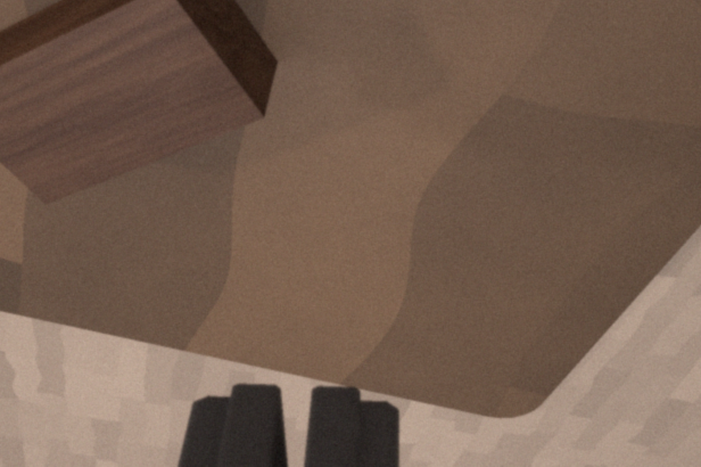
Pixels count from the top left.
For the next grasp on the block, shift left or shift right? Confirmed: left.
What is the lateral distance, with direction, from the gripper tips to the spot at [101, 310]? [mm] For the spot at [101, 310]: 74 mm left.
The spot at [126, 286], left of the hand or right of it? I'm going with left.
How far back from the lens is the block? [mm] 150 mm from the camera.
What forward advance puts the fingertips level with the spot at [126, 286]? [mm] 92 mm from the fingertips.
